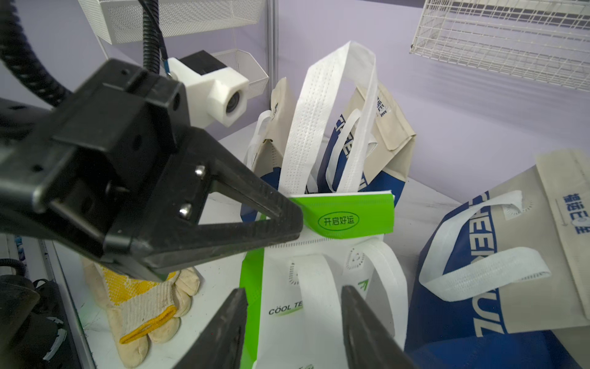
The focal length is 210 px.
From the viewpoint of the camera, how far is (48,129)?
6.4 cm

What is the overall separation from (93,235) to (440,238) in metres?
0.374

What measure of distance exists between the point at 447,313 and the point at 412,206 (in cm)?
31.7

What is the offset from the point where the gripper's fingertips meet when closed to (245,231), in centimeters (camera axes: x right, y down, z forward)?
(-2.4, -2.7, 1.0)

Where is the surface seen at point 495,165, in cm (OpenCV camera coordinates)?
(46.6, -3.2, 47.0)

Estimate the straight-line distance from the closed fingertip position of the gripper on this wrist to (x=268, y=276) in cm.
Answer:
4.1

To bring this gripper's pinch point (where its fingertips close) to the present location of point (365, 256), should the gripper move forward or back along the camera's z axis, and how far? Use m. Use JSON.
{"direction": "forward", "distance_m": 0.063}

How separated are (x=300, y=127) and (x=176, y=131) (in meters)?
0.075

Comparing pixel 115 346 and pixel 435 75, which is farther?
pixel 435 75

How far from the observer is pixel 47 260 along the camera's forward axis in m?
0.393

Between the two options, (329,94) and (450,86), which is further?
(450,86)

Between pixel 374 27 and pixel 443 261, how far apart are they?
0.506 meters

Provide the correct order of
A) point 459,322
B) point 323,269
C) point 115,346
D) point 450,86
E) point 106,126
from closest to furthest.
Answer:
point 106,126 → point 323,269 → point 459,322 → point 115,346 → point 450,86

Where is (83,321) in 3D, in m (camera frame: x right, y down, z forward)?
(-0.333, 0.210, 0.329)

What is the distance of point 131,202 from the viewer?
0.086m

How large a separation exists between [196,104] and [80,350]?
408 mm

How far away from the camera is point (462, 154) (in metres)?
0.505

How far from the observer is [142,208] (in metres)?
0.086

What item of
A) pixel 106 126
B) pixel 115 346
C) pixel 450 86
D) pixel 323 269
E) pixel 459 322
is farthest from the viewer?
pixel 450 86

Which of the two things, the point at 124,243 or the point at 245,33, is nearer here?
the point at 124,243

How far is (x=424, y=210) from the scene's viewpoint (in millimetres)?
512

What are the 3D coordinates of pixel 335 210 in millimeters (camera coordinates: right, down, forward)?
(29, 19, 139)

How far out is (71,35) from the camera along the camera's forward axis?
1.262 feet

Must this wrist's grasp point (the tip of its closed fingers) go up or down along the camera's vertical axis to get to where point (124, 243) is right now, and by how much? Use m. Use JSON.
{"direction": "up", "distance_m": 0.028}

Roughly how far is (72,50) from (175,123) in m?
0.517

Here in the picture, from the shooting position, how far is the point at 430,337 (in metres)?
0.251

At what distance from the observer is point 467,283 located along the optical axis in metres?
0.216
